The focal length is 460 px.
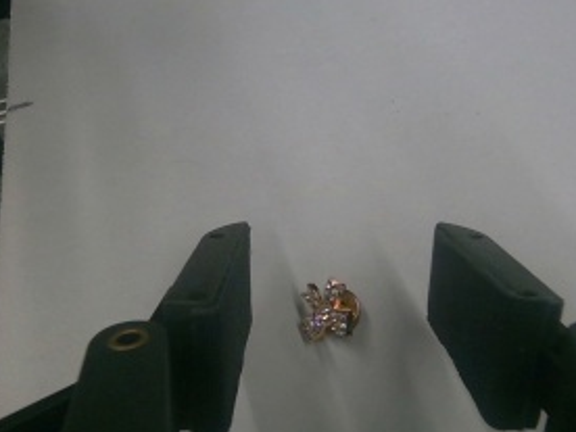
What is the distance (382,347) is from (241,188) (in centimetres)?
6.1

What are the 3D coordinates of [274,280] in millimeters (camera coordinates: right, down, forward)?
(-4, 17, 121)

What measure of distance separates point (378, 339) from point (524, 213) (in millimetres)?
57

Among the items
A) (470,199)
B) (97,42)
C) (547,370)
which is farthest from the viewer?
(97,42)

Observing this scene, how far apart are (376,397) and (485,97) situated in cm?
10.6

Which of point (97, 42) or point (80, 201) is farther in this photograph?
point (97, 42)

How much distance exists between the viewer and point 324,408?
0.341 ft

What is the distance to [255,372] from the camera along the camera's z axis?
0.357ft

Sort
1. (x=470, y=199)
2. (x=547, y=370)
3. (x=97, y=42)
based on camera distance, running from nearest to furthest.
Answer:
1. (x=547, y=370)
2. (x=470, y=199)
3. (x=97, y=42)

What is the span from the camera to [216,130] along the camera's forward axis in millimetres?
150

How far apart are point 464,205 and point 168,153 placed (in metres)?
0.09

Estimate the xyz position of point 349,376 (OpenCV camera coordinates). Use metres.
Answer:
(0.015, 0.039, 0.107)

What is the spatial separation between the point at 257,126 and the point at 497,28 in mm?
100

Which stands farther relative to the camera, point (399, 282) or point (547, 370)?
point (399, 282)

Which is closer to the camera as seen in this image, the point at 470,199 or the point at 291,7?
the point at 470,199

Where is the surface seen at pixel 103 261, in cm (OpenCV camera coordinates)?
(-5.1, 1.3, 12.7)

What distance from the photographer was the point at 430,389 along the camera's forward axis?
0.10 m

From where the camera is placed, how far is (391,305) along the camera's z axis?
116 millimetres

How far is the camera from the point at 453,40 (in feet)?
0.55

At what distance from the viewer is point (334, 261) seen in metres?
0.12

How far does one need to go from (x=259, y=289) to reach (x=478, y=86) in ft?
0.34

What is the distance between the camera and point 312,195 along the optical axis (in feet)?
0.44

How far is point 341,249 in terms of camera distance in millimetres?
125
